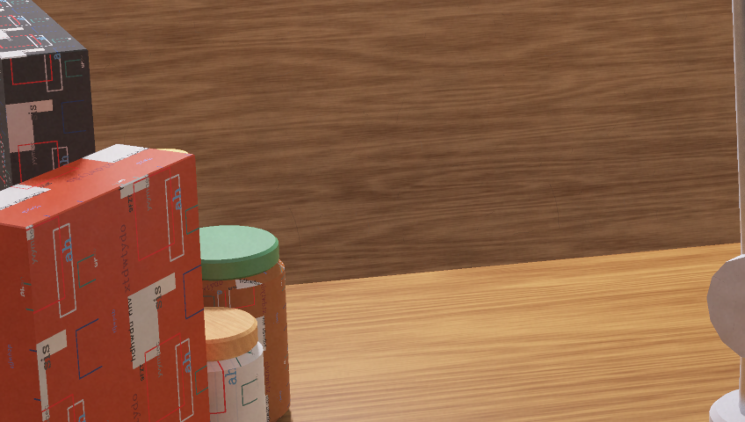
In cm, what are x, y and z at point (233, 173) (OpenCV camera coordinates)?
(-13.8, -3.7, 184.2)

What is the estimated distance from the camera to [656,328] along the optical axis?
1454 mm

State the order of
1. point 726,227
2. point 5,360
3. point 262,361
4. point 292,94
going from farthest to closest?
point 726,227
point 292,94
point 262,361
point 5,360

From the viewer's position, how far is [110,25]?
5.824 feet

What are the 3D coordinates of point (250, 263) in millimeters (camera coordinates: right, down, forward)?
(-82, 35, 1250)

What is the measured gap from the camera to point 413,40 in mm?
1840

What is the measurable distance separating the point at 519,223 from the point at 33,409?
0.97 metres

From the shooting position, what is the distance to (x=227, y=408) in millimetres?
1186

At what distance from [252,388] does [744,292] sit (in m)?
0.32

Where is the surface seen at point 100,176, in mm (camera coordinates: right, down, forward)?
(-156, -20, 1071)

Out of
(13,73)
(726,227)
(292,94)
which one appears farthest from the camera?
(726,227)

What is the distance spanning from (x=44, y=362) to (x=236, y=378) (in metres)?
0.20

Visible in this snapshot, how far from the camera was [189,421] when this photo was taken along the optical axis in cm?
114.2

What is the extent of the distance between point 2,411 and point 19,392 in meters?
0.02

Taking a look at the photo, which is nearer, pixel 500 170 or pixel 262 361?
pixel 262 361

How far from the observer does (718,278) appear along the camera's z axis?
1175 mm

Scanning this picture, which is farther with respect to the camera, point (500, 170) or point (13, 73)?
point (500, 170)

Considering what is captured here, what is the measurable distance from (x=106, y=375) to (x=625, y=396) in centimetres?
42.7

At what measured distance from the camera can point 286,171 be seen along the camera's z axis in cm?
185.3

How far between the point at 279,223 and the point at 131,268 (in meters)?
0.80

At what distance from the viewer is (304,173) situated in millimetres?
1857

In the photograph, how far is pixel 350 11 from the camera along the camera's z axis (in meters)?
1.82
